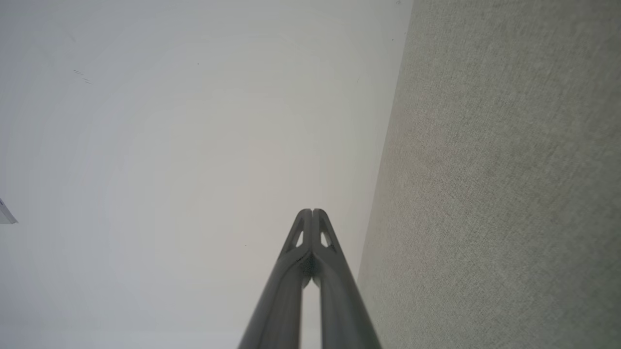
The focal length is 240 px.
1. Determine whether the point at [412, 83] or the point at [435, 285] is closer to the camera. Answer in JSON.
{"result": "point at [435, 285]"}
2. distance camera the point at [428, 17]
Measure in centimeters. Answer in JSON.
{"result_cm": 25}
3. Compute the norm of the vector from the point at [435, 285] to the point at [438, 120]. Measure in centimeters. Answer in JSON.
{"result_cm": 15}
